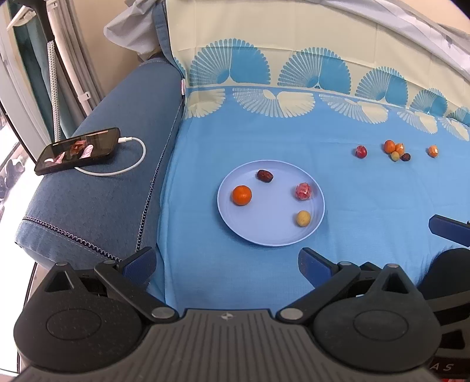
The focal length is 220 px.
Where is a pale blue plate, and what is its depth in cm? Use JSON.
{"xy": [264, 232], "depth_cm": 36.4}
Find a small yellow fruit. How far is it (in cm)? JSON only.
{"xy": [303, 218], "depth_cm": 35.5}
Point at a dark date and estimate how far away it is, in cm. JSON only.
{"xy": [265, 176], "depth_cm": 42.8}
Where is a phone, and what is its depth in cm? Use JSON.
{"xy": [78, 150], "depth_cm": 28.2}
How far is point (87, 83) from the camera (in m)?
0.715
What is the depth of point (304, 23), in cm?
49.4
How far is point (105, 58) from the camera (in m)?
0.724
